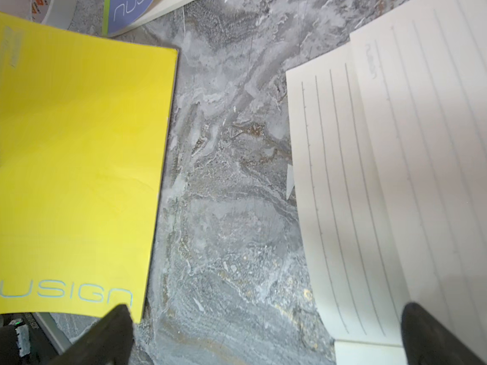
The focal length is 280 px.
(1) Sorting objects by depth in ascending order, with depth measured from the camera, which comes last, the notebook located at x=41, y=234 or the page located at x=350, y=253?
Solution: the notebook
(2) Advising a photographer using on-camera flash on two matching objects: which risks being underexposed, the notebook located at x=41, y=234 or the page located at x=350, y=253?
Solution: the notebook
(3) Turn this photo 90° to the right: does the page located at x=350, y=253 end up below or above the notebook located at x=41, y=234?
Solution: below
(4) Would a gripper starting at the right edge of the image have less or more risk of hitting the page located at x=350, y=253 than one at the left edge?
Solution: more
